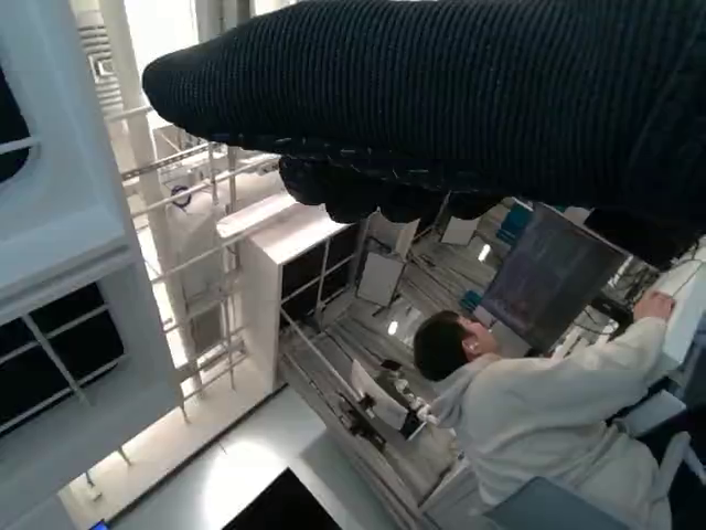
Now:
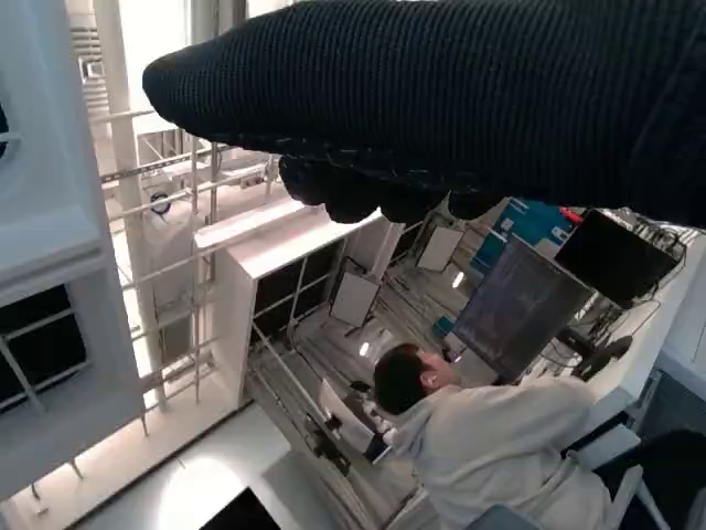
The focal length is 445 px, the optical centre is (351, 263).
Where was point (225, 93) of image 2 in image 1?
on the gripper
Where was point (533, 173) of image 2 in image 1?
on the gripper
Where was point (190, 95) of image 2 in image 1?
on the gripper
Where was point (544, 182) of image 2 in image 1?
on the gripper
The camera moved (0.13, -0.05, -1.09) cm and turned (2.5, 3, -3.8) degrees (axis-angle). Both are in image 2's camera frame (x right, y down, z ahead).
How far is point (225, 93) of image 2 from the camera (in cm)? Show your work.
Same point in image 1: it moves with the camera, so can't triangulate
Estimated depth ≈ 7.7 cm
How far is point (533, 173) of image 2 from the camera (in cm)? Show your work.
Same point in image 1: it moves with the camera, so can't triangulate
Estimated depth ≈ 6.1 cm
